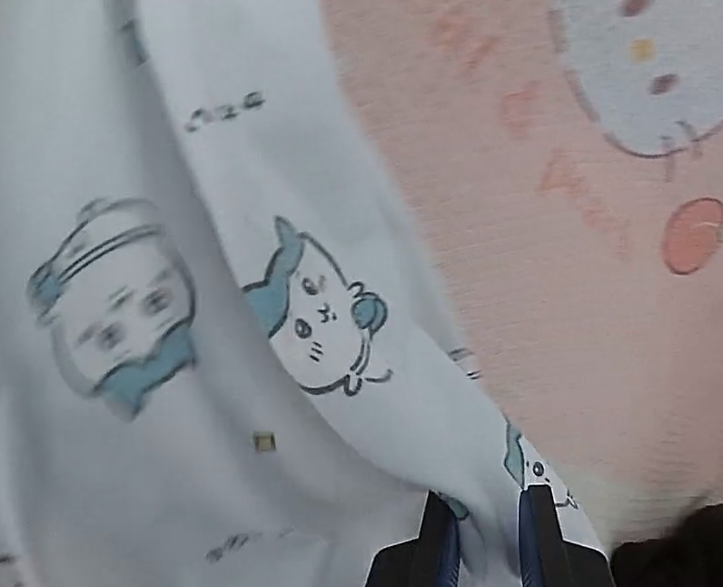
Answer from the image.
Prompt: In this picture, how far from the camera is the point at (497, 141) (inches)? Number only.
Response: 8.0

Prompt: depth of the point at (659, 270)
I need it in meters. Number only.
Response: 0.299

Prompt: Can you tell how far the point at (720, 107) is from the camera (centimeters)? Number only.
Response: 23.4

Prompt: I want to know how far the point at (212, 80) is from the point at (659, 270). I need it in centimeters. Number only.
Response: 27.7

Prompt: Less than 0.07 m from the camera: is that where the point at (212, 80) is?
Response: no

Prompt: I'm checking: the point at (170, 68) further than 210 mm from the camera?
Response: no

